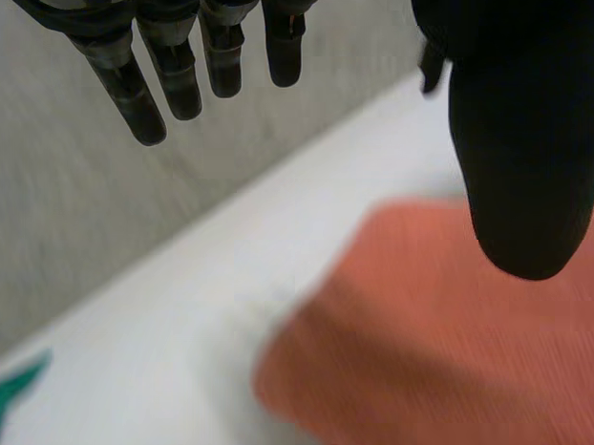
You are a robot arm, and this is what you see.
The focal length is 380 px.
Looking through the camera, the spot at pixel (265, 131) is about 0.708 metres away.
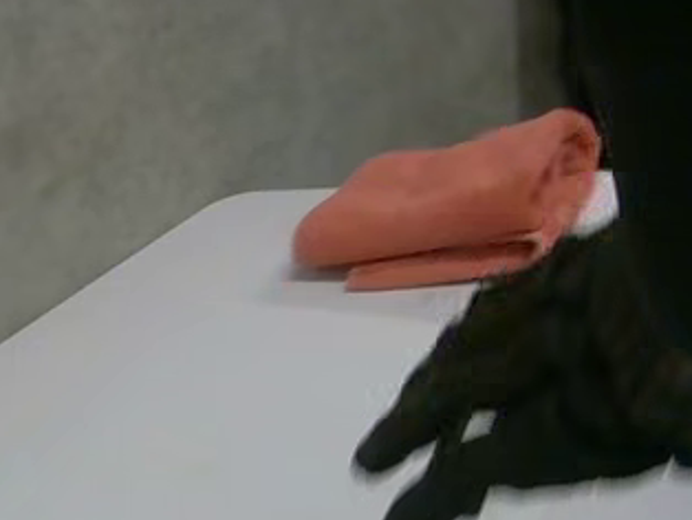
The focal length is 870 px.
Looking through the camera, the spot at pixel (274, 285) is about 0.733 metres away.
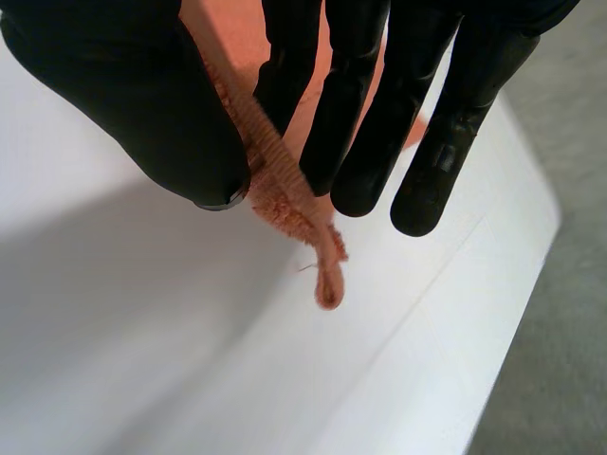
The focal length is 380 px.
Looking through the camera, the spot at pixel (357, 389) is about 0.273 metres away.
